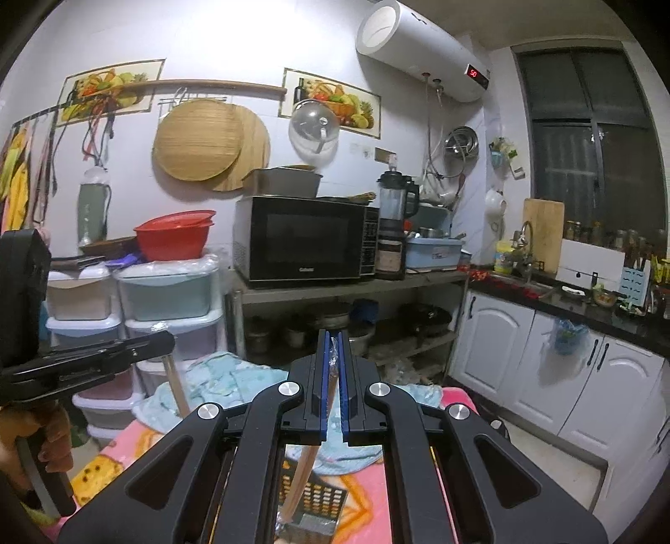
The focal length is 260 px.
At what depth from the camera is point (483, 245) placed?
1485 millimetres

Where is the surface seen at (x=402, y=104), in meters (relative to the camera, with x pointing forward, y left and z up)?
(1.279, -0.428, 1.035)

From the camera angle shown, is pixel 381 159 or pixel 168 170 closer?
pixel 168 170

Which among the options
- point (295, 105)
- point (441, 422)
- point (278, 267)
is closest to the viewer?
point (441, 422)

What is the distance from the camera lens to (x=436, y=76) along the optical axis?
1.087 metres

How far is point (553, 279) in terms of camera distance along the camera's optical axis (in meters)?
1.194

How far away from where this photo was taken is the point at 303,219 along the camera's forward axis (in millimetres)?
781

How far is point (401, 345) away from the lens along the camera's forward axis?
1.195m

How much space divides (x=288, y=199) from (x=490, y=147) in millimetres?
1487

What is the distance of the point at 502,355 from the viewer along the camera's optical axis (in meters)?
1.094

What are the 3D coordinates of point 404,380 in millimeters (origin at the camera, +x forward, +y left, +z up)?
(1114, -342, -500)

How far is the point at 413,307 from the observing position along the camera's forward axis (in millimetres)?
1443

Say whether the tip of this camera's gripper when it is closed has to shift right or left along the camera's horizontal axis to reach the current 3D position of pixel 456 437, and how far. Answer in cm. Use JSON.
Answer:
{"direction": "right", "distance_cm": 3.3}

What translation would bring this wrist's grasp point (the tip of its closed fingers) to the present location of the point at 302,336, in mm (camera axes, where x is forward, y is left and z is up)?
(948, 127, -227)

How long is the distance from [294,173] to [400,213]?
481 millimetres

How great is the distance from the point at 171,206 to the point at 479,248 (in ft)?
5.636

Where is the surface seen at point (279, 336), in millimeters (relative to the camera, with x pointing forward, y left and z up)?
(1123, 239, -280)

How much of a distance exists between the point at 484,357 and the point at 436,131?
4.736 feet

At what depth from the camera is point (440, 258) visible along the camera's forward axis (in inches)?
47.81

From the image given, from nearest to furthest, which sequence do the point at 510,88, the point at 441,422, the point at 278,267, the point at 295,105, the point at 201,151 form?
1. the point at 441,422
2. the point at 278,267
3. the point at 201,151
4. the point at 295,105
5. the point at 510,88

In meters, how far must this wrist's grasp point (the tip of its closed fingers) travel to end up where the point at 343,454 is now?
0.420

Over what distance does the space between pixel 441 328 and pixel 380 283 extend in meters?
0.559

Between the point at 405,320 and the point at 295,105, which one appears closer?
the point at 295,105

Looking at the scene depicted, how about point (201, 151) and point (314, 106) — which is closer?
point (201, 151)

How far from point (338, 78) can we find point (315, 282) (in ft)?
3.585

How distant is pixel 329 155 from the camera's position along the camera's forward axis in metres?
1.163

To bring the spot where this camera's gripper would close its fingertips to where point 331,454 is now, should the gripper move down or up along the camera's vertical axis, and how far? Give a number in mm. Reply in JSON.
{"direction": "down", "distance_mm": 304}
